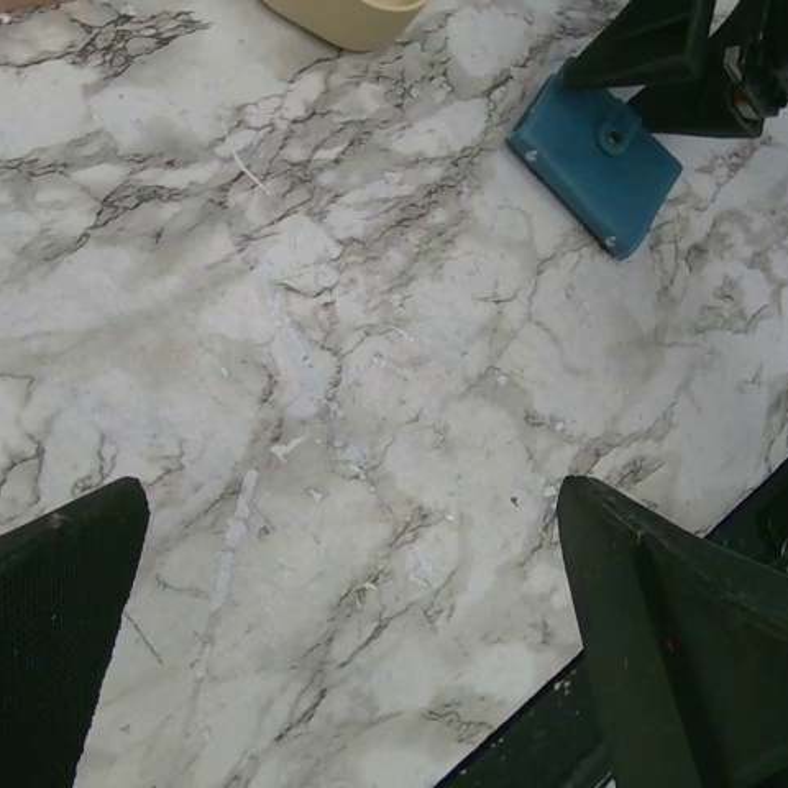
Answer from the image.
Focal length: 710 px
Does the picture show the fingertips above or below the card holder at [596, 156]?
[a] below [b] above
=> a
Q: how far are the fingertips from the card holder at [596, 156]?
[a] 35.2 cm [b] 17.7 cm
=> a
